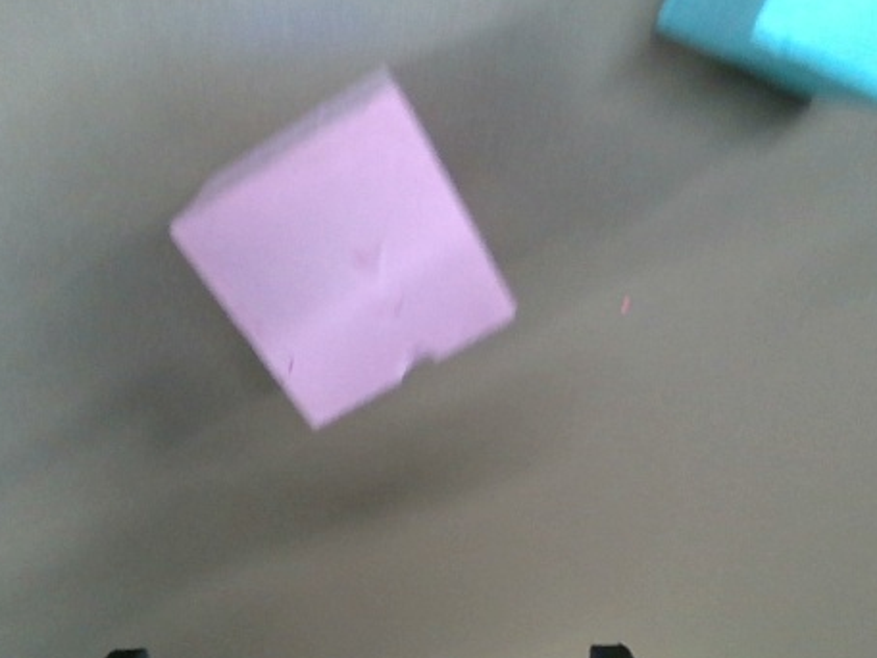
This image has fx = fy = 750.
If you slide a card upward over the picture from the bottom, which of the loose pink block @ (343,249) or the light blue block @ (849,4) disappears sooner?
[A] the light blue block [B] the loose pink block
B
If y coordinates were measured upward from the bottom edge of the photo, which of the loose pink block @ (343,249) or the light blue block @ (849,4) would have the larger y?
[A] the loose pink block [B] the light blue block
B
If the loose pink block @ (343,249) tows the light blue block @ (849,4) behind it, which way is the pair heading in the image, left or right?
[A] right [B] left
B
To guide a person at the camera from the loose pink block @ (343,249) to the light blue block @ (849,4), do I say go right or left?
[A] left [B] right
B
